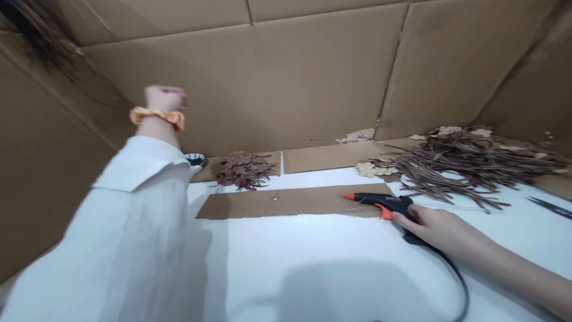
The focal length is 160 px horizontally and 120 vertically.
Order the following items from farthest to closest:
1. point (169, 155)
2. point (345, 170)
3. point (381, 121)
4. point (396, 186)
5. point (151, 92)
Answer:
1. point (381, 121)
2. point (345, 170)
3. point (396, 186)
4. point (151, 92)
5. point (169, 155)

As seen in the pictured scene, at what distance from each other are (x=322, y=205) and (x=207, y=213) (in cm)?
25.1

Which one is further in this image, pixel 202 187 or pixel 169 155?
pixel 202 187

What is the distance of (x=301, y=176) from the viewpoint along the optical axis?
1.417 ft

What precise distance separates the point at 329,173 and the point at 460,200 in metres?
0.260

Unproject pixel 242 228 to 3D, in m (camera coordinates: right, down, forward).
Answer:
(-0.084, 0.174, 0.307)

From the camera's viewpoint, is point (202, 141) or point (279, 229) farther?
point (202, 141)

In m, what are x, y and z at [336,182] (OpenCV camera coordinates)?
(0.130, 0.071, 0.395)

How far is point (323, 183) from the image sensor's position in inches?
15.66

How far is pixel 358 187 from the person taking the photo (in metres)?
0.370

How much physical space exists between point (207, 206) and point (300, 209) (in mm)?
217

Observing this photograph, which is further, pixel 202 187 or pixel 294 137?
pixel 294 137

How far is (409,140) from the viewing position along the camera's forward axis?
533 millimetres

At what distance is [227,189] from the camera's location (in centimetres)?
41.6

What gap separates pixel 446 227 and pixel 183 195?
345 mm

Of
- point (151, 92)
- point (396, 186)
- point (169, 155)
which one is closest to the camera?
point (169, 155)

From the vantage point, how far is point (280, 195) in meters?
0.373

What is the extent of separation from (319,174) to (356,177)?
93 millimetres

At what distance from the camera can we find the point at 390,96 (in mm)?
466

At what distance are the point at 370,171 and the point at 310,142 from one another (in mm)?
258

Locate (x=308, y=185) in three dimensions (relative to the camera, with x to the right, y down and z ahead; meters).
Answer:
(0.058, 0.082, 0.399)

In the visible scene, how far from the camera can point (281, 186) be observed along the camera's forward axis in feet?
1.325

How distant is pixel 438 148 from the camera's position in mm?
425
